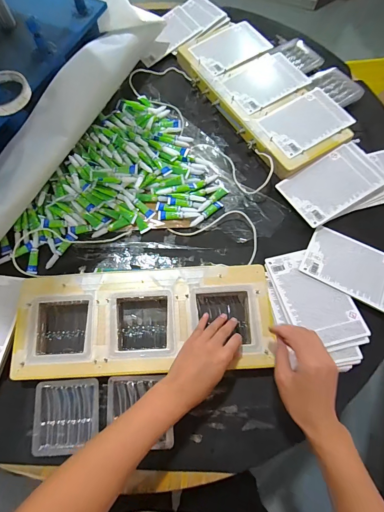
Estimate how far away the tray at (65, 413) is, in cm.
46.4
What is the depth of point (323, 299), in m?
0.50
